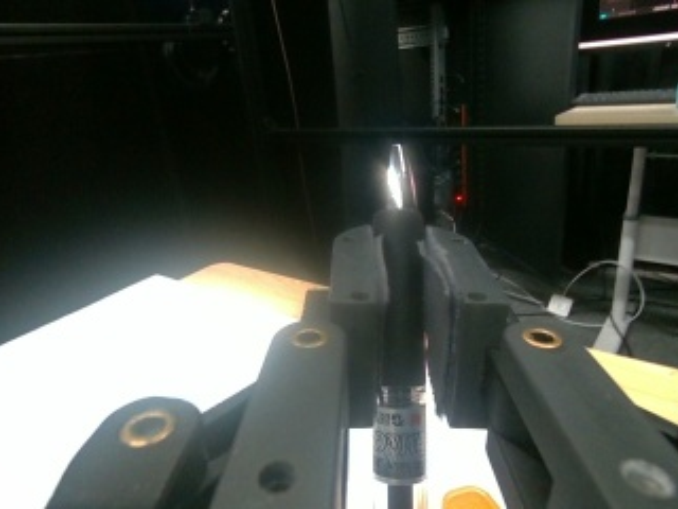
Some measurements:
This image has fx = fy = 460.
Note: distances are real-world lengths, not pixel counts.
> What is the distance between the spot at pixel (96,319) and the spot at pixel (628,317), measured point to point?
~1.52 meters.
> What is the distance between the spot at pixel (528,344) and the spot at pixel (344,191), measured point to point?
~1.36 meters.
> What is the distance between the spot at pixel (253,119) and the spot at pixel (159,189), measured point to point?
~0.31 meters.
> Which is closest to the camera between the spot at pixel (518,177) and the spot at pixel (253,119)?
The spot at pixel (253,119).
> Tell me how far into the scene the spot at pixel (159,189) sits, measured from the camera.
~1.22 meters.
